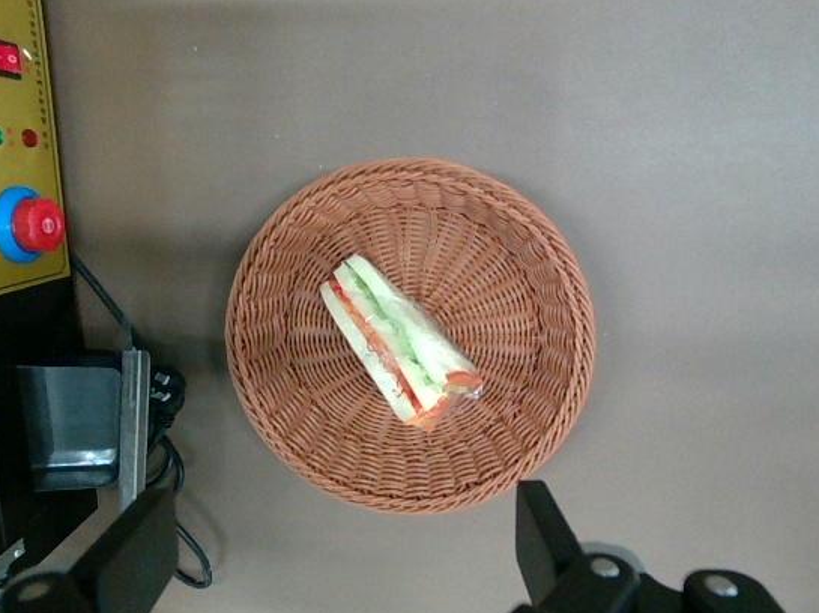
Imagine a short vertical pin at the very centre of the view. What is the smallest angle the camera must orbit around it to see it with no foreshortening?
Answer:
76 degrees
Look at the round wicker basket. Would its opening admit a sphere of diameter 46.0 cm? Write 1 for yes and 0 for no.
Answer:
0
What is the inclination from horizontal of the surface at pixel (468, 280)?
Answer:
4 degrees
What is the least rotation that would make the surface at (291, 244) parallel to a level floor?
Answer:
61 degrees
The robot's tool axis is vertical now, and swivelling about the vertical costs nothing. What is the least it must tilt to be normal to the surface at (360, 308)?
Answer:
46 degrees
